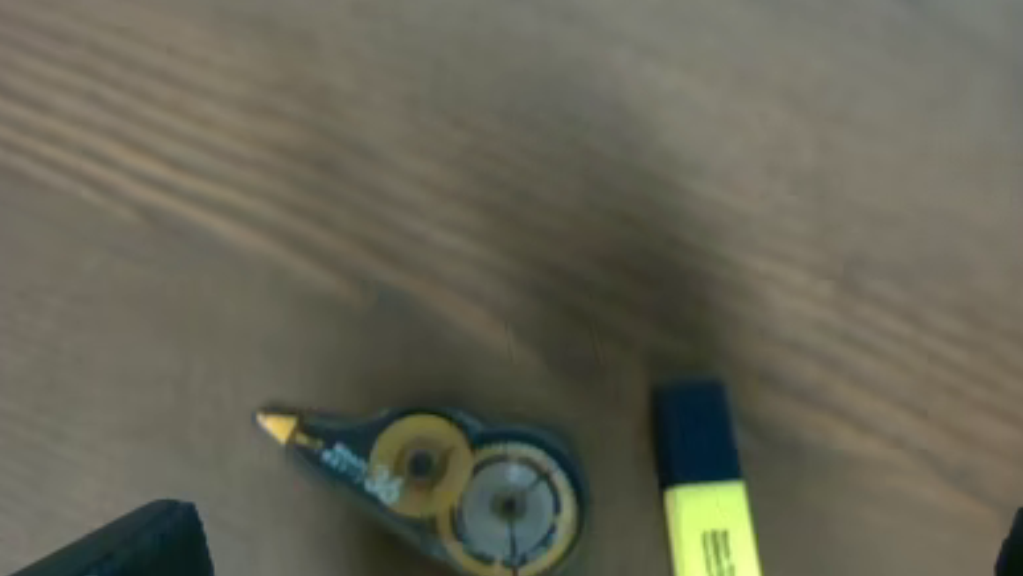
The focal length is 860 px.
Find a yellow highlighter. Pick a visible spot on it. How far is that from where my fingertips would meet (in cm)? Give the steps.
Where the fingertips would meet: at (589, 553), depth ≈ 9.5 cm
Yellow highlighter: at (709, 524), depth ≈ 24.8 cm
Ahead = object depth − fingertip depth = 24.8 − 9.5 = 15.3 cm
Right of the fingertips ≈ 3.3 cm
Down from the fingertips ≈ 4.6 cm
Distance = √(ahead² + right² + down²) = √(15.3² + 3.3² + 4.6²) = 16.3 cm
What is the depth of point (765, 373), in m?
0.292
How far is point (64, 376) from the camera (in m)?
0.245
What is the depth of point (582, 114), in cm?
32.9
